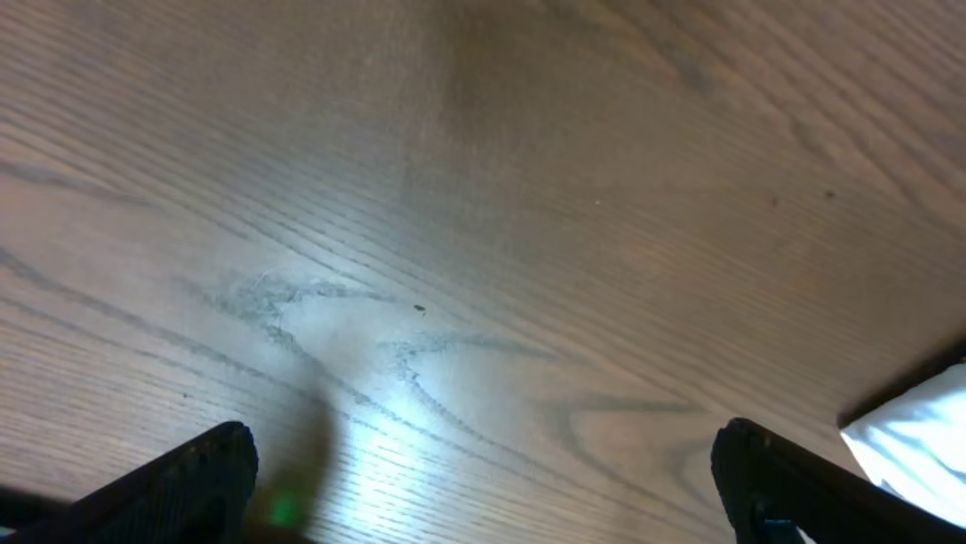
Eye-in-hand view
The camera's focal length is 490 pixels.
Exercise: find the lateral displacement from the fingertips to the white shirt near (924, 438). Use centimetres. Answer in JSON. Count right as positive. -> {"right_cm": 30.9}
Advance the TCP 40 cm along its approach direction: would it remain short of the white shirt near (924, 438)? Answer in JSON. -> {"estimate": false}
